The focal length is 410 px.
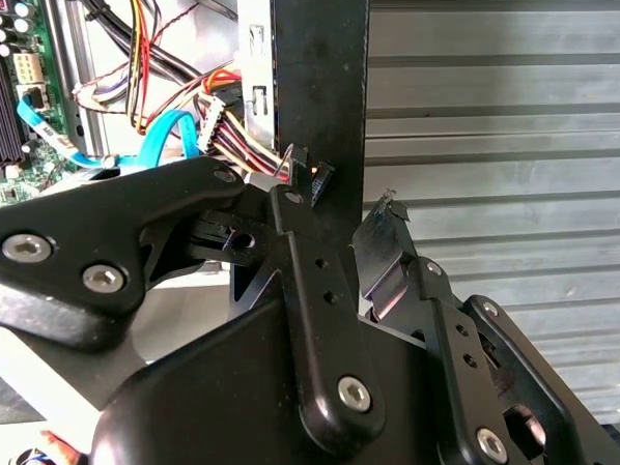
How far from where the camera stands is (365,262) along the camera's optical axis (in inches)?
5.91

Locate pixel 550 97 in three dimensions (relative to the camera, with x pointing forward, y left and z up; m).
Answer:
(0.345, -0.204, 0.115)

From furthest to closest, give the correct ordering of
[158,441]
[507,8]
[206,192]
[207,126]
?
[507,8], [207,126], [206,192], [158,441]

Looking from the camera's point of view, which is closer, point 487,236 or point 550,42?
point 550,42

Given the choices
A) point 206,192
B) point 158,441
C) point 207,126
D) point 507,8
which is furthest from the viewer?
point 507,8

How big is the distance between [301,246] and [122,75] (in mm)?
247

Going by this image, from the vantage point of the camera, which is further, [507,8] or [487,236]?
[487,236]

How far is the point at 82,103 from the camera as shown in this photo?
292mm

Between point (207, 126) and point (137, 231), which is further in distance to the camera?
point (207, 126)

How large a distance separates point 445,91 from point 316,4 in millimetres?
221

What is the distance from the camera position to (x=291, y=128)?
0.161 metres

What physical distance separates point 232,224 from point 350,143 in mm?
73

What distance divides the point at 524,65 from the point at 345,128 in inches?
9.95

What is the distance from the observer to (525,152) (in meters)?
0.362

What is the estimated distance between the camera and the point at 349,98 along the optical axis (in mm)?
159

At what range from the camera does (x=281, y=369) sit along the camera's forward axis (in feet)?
0.233

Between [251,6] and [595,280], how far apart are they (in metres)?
0.441

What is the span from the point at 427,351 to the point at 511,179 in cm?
32.5

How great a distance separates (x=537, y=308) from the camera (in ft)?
1.413

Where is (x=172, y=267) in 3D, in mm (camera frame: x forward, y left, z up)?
(106, 36, -9)

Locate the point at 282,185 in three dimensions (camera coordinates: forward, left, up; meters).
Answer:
(0.126, 0.008, 0.014)

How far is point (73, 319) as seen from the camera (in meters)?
0.063

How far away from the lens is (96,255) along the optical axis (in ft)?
0.234
